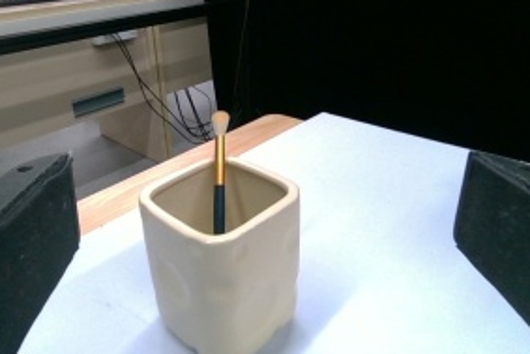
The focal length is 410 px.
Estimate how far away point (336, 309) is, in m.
0.297
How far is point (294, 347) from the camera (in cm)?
27.0
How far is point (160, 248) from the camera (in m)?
0.241
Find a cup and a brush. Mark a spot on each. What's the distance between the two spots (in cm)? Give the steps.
Cup: pixel (221, 272), depth ≈ 21.6 cm
Brush: pixel (220, 173), depth ≈ 28.1 cm
Offset in the image plane ≈ 4.8 cm
Depth offset = 28.1 - 21.6 = 6.5 cm
Straight-line distance = √(offset in the image plane² + depth offset²) = √(4.8² + 6.5²) = 8.1 cm
